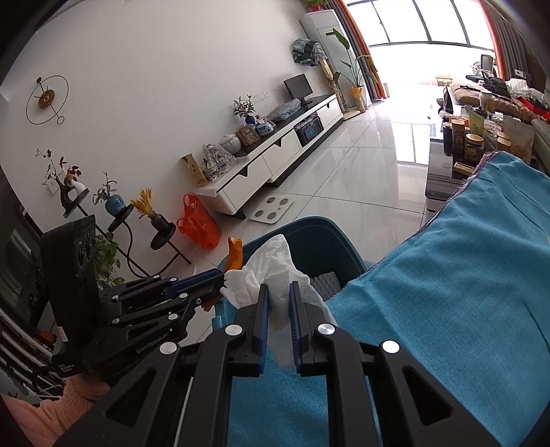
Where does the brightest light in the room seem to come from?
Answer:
It comes from the large window at the top right.
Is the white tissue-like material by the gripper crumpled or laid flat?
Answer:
It is crumpled and bunched up.
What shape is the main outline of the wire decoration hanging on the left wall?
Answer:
roughly round
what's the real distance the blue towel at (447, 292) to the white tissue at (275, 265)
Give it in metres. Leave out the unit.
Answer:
0.129
